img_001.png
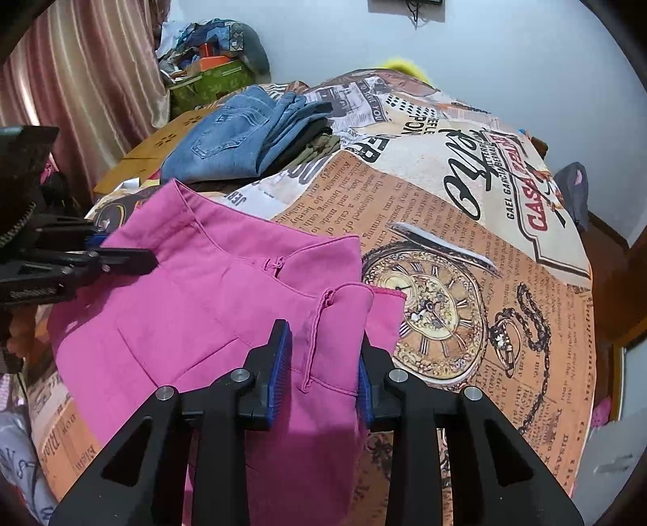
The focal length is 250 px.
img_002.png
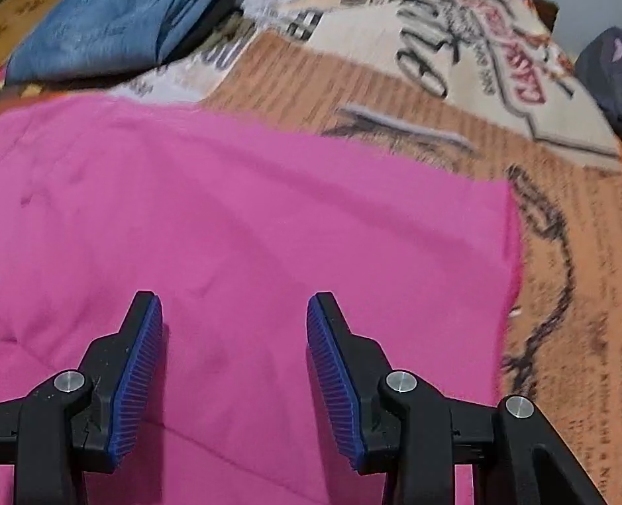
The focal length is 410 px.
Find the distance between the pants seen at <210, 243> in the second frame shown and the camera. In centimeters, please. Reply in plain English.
The depth is 14.7 cm.
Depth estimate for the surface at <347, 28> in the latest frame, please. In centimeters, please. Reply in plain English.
Around 37.1 cm.
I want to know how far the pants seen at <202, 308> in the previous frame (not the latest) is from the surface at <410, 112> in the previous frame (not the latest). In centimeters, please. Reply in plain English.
Estimated: 57.4 cm.
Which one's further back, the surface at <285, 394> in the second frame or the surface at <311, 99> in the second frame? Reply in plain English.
The surface at <311, 99> in the second frame is the farther one.
